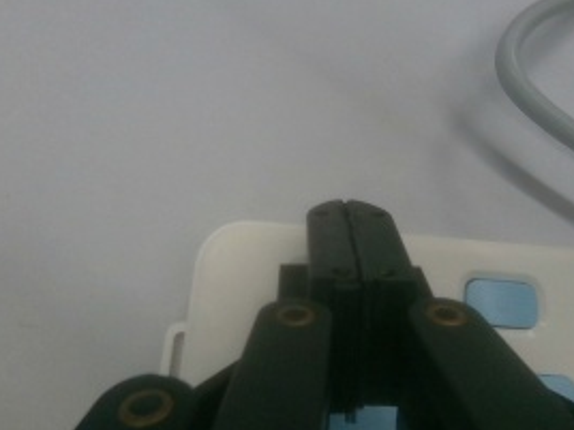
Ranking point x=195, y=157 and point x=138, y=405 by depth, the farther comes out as point x=195, y=157.
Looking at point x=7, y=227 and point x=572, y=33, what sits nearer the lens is point x=7, y=227.
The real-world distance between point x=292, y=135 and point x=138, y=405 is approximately 10.8 cm.
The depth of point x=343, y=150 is 15.2 cm.
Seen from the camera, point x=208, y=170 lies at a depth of 14.8 cm.
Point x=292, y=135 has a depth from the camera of 15.2 cm.
